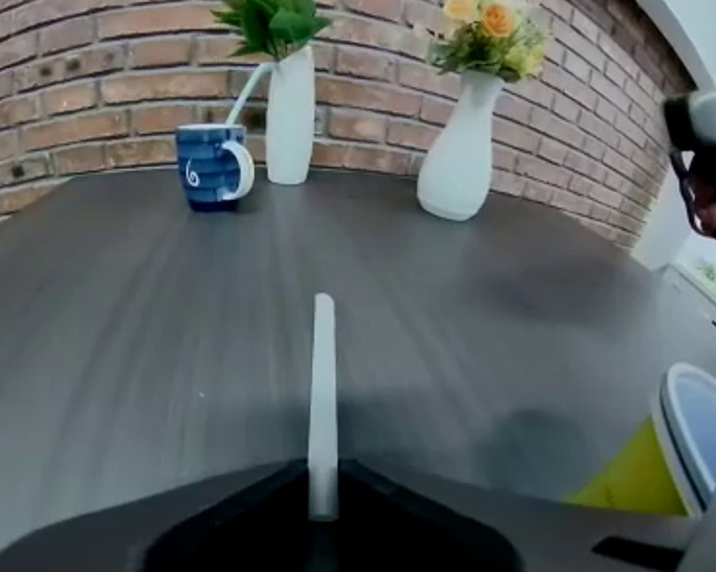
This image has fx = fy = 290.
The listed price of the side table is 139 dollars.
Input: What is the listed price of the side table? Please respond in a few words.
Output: 139 dollars
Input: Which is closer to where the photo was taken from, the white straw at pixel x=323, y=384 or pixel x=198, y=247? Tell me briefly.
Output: The white straw at pixel x=323, y=384.
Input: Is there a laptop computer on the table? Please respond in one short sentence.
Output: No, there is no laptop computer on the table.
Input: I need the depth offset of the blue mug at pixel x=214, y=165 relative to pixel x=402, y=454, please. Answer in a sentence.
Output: The gap is 6.2 in.
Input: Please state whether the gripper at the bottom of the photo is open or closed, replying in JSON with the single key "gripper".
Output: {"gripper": "closed"}
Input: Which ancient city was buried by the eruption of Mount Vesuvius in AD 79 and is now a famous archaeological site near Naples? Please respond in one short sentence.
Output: The city was Pompeii.
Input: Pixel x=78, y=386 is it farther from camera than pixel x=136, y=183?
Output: no
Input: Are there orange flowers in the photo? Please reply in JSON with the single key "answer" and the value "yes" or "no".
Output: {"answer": "yes"}
